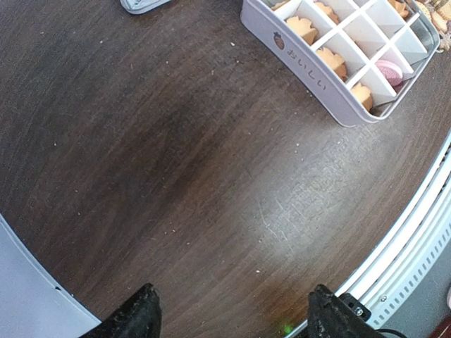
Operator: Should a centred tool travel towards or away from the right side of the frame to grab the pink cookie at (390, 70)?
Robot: towards
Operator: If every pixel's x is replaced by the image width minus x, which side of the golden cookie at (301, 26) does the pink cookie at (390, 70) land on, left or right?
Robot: left
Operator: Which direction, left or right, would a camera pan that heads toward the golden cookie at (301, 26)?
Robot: right
